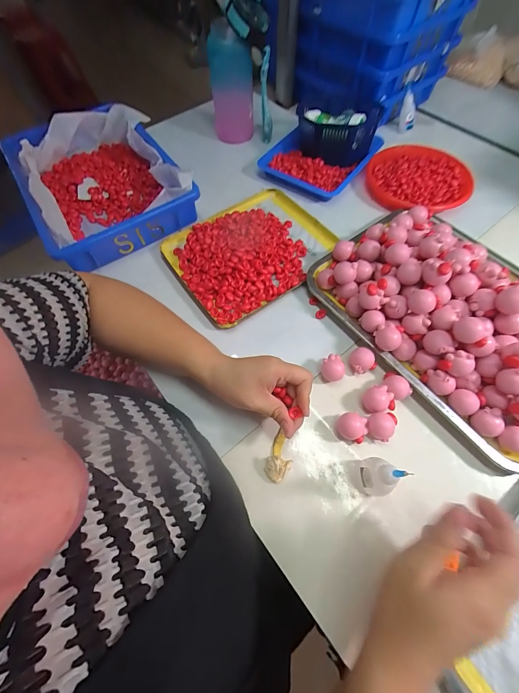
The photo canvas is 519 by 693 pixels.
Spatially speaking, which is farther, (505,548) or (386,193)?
(386,193)

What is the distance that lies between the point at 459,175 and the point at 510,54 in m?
0.47

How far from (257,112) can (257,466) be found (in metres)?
0.92

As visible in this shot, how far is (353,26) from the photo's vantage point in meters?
0.51

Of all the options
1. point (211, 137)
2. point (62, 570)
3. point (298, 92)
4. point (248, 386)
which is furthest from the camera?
point (298, 92)

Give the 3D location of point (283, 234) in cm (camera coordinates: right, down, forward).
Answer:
(4.0, -19.0, 49.1)

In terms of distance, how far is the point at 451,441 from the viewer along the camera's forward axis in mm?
355

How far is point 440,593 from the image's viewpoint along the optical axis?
0.21 m

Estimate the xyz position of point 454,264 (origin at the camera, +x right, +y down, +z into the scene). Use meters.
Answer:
(0.231, -0.099, 0.353)

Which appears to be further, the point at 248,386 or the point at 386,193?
the point at 386,193

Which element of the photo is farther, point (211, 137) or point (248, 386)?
point (211, 137)

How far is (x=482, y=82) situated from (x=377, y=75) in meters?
0.41

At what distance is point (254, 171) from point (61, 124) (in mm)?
377

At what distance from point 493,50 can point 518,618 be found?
1.04m

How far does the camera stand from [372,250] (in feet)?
1.35

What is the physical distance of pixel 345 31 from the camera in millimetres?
543

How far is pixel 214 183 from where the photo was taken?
0.61 m

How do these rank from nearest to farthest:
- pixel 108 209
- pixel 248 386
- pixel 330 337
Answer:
pixel 248 386, pixel 330 337, pixel 108 209

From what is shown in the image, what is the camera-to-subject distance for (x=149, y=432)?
0.29m

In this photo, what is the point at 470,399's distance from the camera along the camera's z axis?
34.7 cm

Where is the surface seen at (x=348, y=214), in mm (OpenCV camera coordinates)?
(164, -244, 536)

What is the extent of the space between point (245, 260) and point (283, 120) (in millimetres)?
468

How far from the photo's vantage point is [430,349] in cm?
36.1
